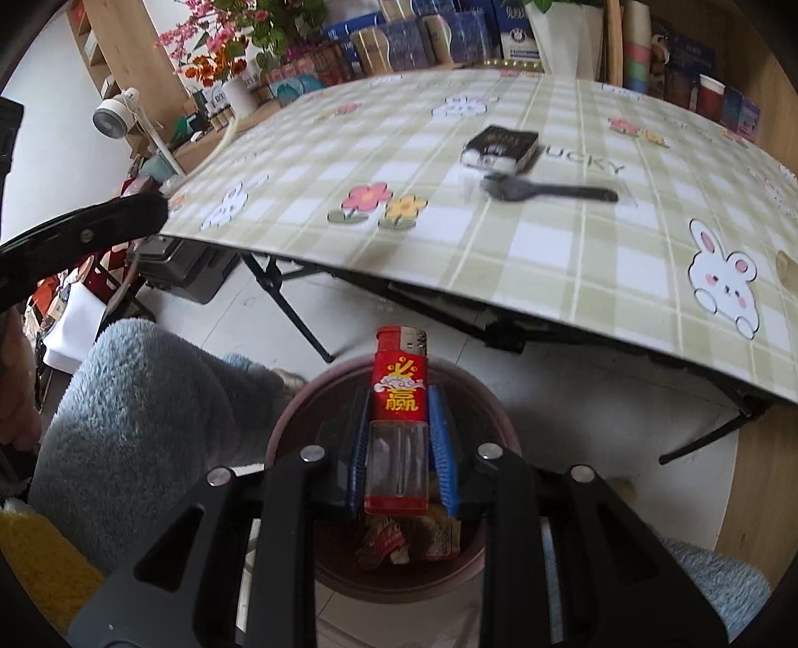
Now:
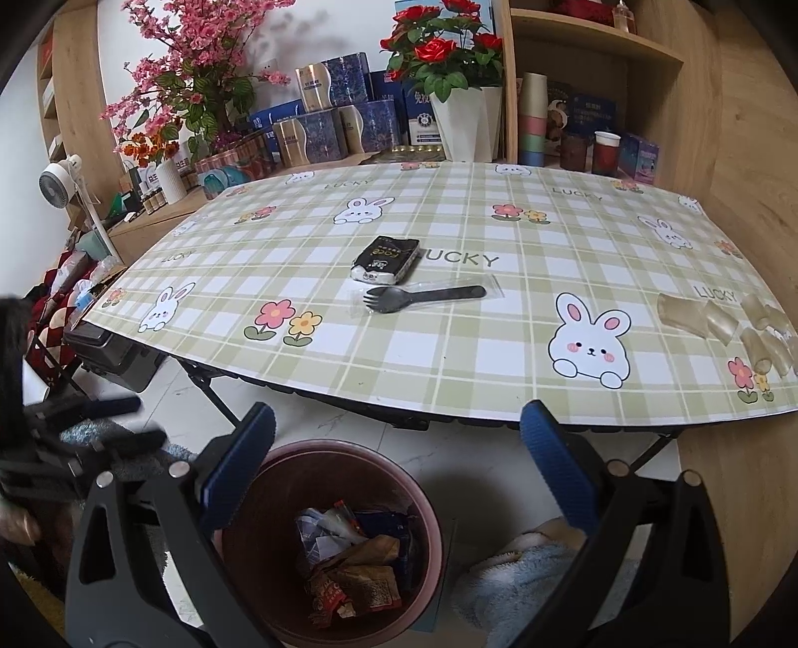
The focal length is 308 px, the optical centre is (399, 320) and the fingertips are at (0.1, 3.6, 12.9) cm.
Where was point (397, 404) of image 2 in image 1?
[528, 307]
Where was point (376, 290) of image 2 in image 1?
[494, 176]
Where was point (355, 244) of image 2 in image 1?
[461, 134]
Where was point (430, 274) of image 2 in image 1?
[554, 169]
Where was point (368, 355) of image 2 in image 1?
[489, 245]
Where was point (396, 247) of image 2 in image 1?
[513, 136]
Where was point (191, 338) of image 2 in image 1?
[262, 227]
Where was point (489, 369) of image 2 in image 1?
[631, 282]
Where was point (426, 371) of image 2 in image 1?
[561, 273]
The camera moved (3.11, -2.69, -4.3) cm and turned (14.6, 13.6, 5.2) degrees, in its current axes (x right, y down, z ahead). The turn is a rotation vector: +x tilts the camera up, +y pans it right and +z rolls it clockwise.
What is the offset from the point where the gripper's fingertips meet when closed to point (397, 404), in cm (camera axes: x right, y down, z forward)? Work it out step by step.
Same point in image 1: (528, 307)
Lens distortion: too large to triangulate
Depth ≈ 19.5 cm
Right of the camera = (x − centre x) × depth ÷ focal length = (397 − 399) × 19.5 ÷ 308 = -0.1 cm
Down from the camera = (y − centre y) × depth ÷ focal length = (404 − 320) × 19.5 ÷ 308 = 5.3 cm
Offset = (right, down, depth) − fingertips = (-0.1, 5.3, 19.5) − (0.1, 3.6, 12.9) = (-0.2, 1.7, 6.6) cm
Between the fingers? no
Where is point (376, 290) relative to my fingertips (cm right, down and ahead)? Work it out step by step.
Same point in image 1: (494, 176)
Lens distortion: too large to triangulate
Depth ≈ 26.9 cm
Right of the camera = (x − centre x) × depth ÷ focal length = (376 − 399) × 26.9 ÷ 308 = -2.0 cm
Down from the camera = (y − centre y) × depth ÷ focal length = (290 − 320) × 26.9 ÷ 308 = -2.6 cm
Offset = (right, down, depth) − fingertips = (-2.0, -2.6, 26.9) − (0.1, 3.6, 12.9) = (-2.1, -6.2, 14.0) cm
Between the fingers? no
